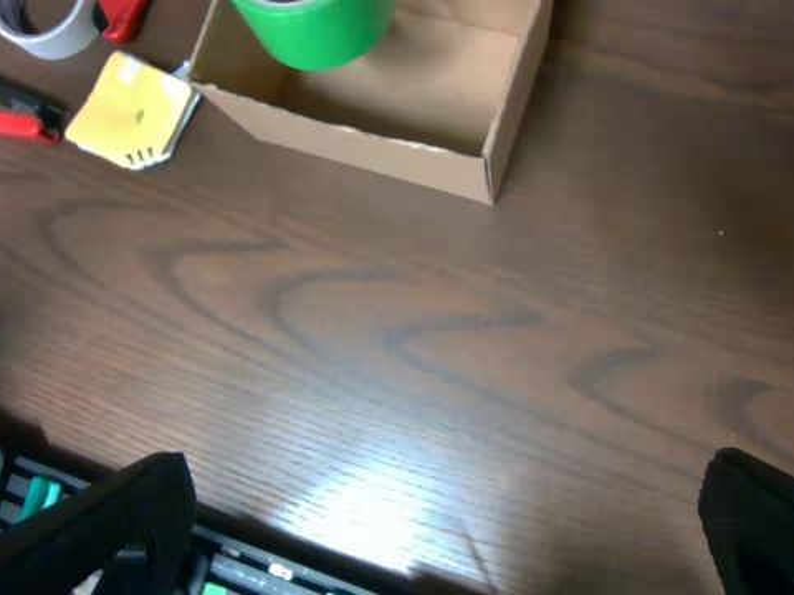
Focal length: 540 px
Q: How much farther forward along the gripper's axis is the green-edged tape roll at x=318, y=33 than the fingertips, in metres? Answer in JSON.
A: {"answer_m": 0.231}
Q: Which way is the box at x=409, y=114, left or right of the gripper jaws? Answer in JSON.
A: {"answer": "left"}
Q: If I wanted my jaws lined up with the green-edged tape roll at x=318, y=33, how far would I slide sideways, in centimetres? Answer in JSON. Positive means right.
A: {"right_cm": -6.5}
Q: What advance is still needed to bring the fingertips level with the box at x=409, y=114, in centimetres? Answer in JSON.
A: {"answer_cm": 35.0}
